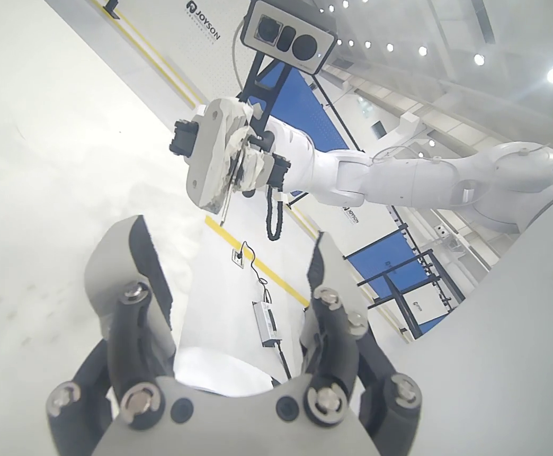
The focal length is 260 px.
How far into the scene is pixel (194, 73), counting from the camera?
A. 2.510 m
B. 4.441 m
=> A
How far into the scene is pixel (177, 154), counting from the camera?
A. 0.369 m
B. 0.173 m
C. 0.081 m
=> B
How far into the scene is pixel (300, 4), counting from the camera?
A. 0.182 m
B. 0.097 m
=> A
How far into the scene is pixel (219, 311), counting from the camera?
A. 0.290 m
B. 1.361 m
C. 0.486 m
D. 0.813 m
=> B
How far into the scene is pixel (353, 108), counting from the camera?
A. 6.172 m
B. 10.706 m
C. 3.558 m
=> A
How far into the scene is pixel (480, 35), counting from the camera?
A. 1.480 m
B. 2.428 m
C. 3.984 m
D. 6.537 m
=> C
